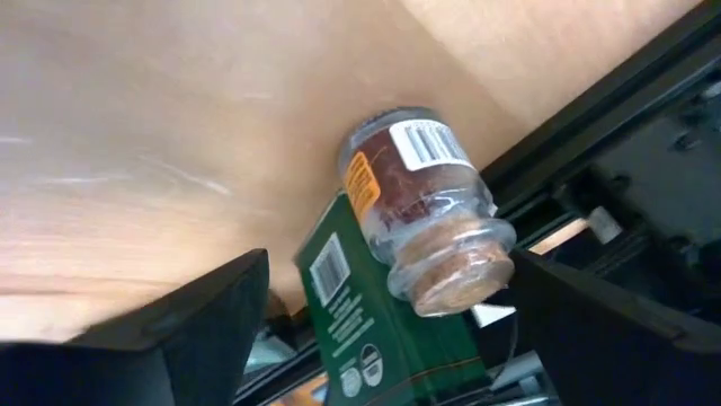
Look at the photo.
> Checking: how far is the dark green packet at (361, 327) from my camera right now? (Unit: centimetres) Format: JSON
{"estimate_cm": 12.4}
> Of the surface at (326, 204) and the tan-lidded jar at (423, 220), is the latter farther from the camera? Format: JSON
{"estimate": false}
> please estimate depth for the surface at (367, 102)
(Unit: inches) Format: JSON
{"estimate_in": 4.4}
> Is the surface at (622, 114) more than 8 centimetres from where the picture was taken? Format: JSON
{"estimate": true}
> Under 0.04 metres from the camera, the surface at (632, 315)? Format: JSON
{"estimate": false}
